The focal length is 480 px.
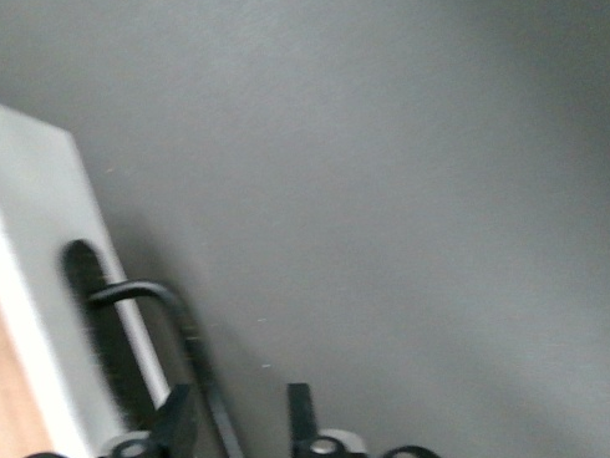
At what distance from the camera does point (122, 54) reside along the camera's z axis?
1.063 feet

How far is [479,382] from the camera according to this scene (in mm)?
329

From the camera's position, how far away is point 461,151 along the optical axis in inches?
12.75

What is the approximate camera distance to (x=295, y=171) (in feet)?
1.07

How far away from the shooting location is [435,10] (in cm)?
32.1

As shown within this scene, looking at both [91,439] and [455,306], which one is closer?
[91,439]

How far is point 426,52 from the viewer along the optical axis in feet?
1.06

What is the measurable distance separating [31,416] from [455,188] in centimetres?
27.5

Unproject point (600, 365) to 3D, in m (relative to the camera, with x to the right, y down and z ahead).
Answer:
(0.195, 0.091, 0.327)

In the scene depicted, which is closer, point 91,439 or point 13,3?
point 91,439

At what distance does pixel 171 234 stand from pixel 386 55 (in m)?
0.19

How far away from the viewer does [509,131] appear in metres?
0.32

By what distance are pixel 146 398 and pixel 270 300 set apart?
14.9 centimetres

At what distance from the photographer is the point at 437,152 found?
324 mm

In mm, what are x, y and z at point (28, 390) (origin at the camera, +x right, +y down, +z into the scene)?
(-126, 73, 207)

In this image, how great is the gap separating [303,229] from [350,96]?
0.09m

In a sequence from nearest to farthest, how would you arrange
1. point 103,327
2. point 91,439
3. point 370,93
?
point 91,439 → point 103,327 → point 370,93
